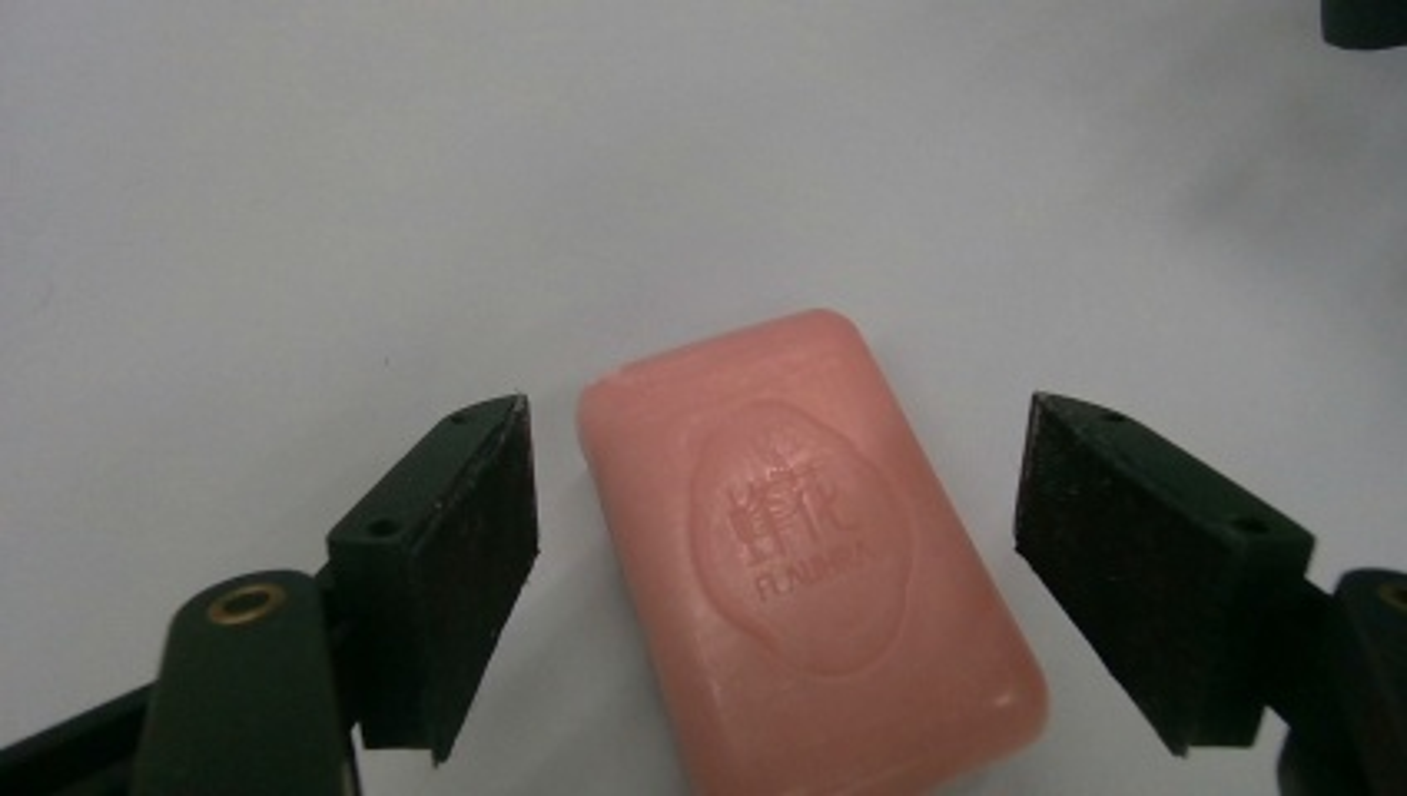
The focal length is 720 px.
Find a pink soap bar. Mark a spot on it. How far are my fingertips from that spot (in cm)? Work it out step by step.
Where the fingertips would meet: pixel (765, 446), depth: about 11.4 cm
Pink soap bar: pixel (851, 681), depth: about 10.0 cm
Ahead = object depth - fingertip depth = 10.0 - 11.4 = -1.4 cm
Right of the fingertips: about 1.1 cm
Down from the fingertips: about 3.2 cm
Distance = sqrt(ahead^2 + right^2 + down^2) = sqrt((-1.4)^2 + 1.1^2 + 3.2^2) = 3.7 cm
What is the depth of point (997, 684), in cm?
10.1
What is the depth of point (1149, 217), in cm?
17.3
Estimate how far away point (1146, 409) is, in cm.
14.9
